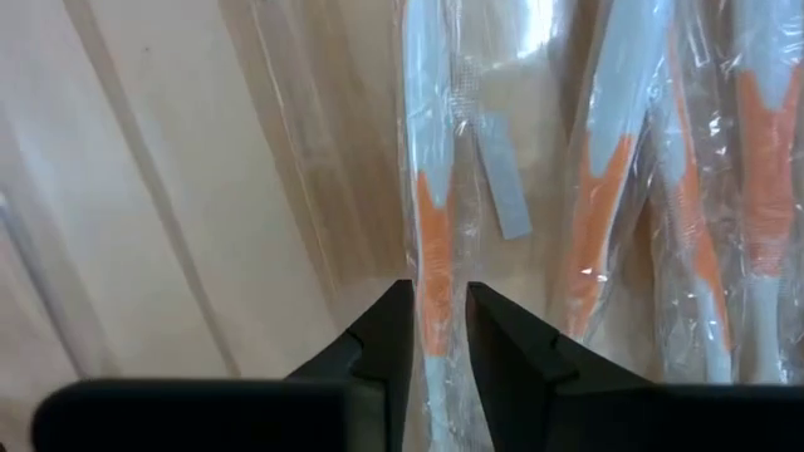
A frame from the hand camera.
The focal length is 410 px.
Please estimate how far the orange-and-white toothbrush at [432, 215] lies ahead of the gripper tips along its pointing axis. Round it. 2 centimeters
